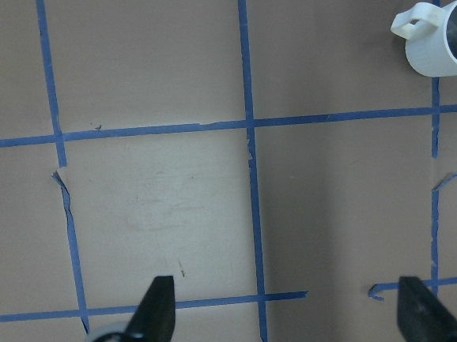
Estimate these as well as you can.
- For alignment with the cup, would you move the gripper left or right? Reply in plain English.
- Relative to the end effector, the cup falls on the right.
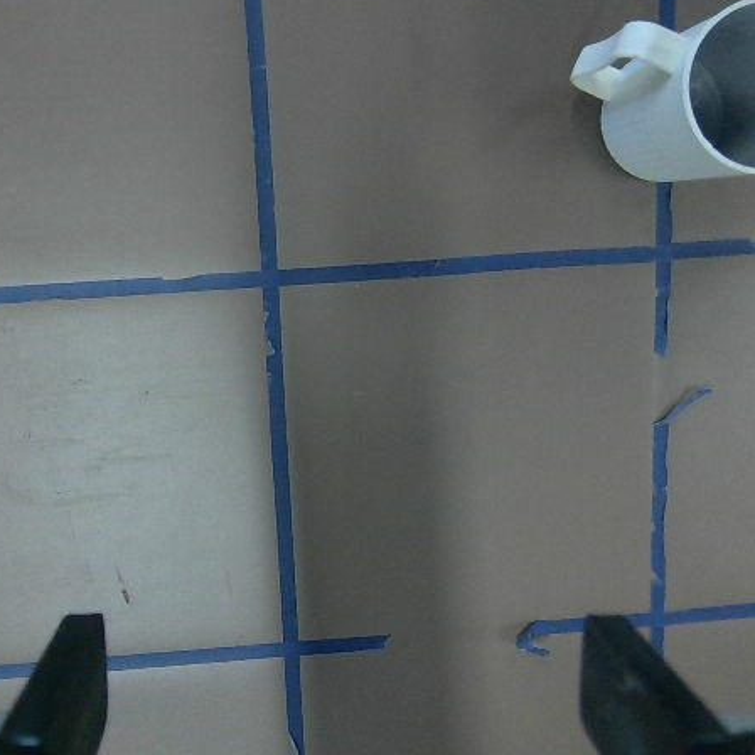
- For alignment with the cup, would you move the gripper left or right? Reply in plain English.
- Relative to the end effector, the cup falls on the right.
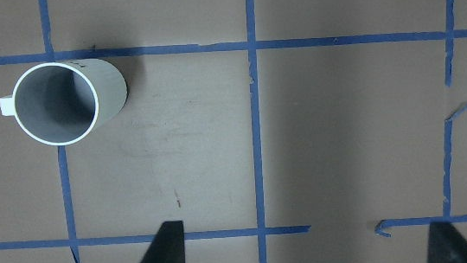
- For alignment with the cup, would you move the gripper left or right? Reply in plain English.
- Relative to the end effector, the cup falls on the left.
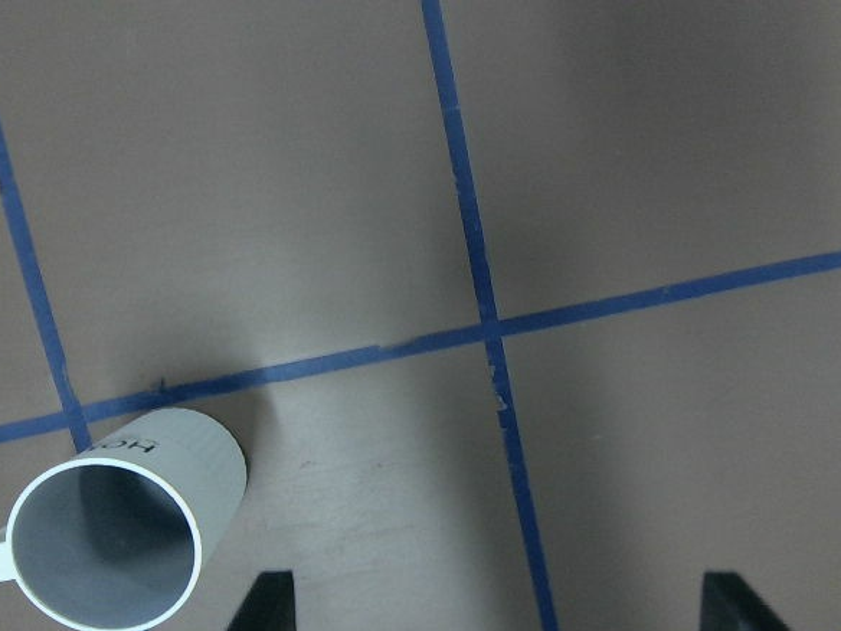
- For alignment with the cup, would you move the gripper left or right? Reply in plain English.
- Relative to the end effector, the cup falls on the left.
